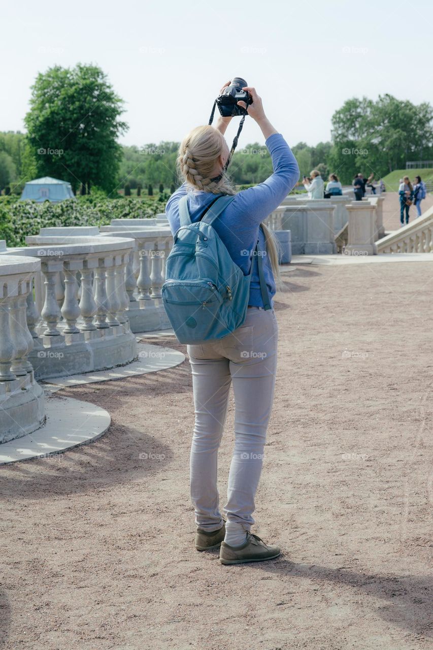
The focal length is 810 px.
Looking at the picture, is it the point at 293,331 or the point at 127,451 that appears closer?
the point at 127,451

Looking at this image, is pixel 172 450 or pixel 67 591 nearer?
pixel 67 591

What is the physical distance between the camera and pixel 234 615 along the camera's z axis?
311cm

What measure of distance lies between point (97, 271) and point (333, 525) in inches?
172

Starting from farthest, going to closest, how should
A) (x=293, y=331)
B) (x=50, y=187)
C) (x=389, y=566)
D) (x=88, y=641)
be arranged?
1. (x=50, y=187)
2. (x=293, y=331)
3. (x=389, y=566)
4. (x=88, y=641)

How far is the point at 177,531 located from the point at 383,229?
31.6 meters

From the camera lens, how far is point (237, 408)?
3.59 meters

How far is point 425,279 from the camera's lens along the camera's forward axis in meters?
15.0

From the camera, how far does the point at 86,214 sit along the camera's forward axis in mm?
16500

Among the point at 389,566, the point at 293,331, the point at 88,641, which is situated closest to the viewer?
the point at 88,641

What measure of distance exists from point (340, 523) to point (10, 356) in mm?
2568

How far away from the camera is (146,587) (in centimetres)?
338

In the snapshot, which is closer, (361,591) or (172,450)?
(361,591)

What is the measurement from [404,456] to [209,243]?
2.45 m

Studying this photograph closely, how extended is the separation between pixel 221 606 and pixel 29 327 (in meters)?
4.56

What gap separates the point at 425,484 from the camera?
4.55m

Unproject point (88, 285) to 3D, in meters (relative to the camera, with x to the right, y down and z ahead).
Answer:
(-1.20, -0.37, 7.61)

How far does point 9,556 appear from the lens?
3717 millimetres

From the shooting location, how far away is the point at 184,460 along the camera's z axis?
5145 millimetres

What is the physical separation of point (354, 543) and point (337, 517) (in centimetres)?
33

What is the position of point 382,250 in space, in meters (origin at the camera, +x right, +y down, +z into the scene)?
(4.68, -2.11, 22.88)

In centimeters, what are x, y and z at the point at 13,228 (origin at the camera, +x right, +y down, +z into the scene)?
(-320, -153, 1287)

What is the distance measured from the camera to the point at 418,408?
20.4 feet
